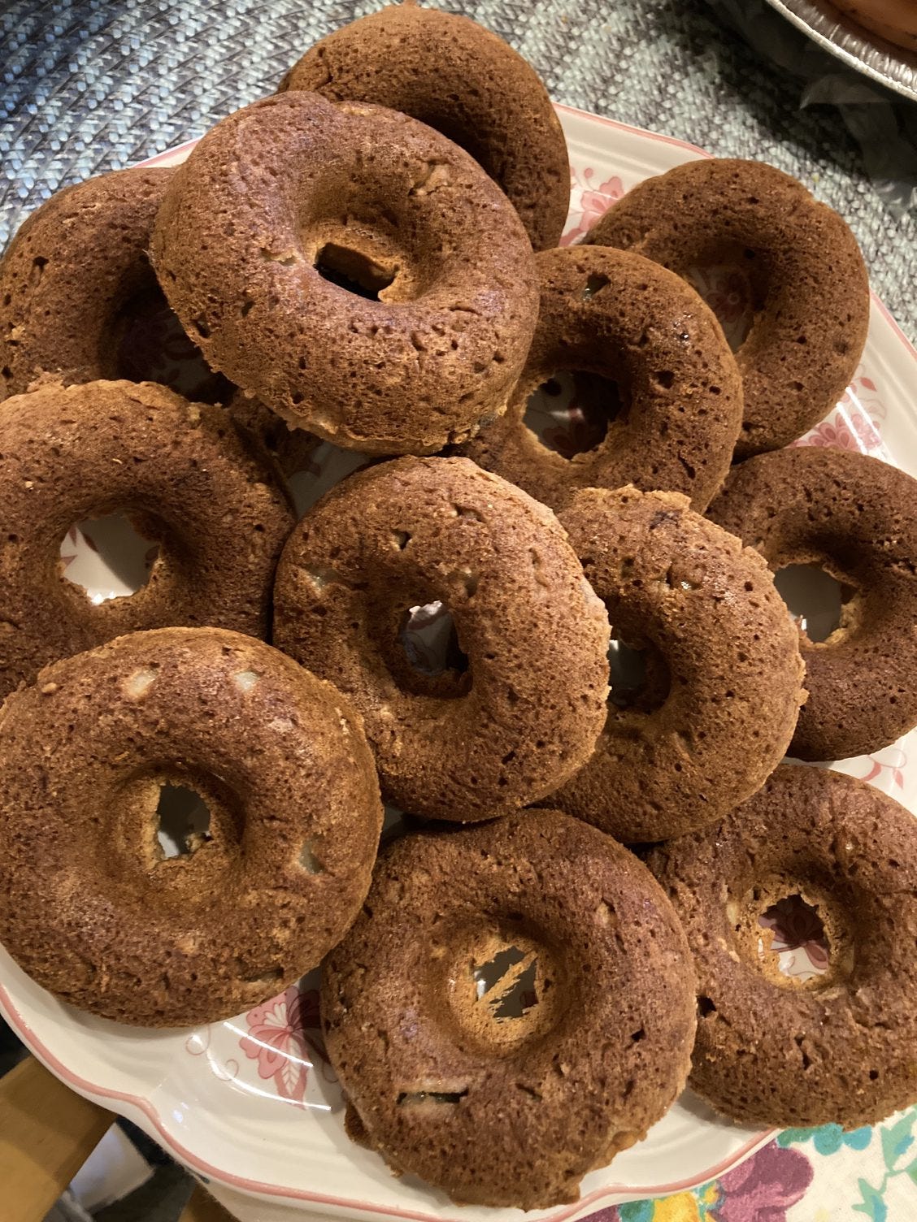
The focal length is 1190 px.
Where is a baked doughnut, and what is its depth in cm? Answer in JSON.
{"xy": [531, 1059], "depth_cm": 24.3}
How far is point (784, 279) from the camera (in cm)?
27.9
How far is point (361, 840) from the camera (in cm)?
22.9
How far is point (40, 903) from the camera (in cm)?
22.2
